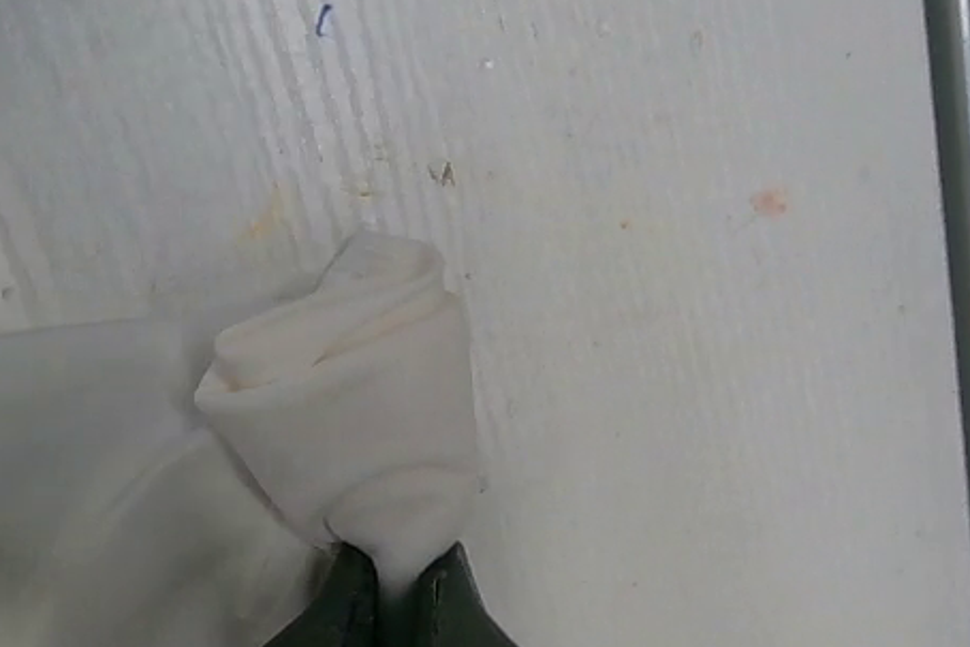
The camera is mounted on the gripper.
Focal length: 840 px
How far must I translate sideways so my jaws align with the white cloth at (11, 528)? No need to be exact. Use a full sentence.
For the fingers to line up with the white cloth at (11, 528), the hand should shift 6 cm left.
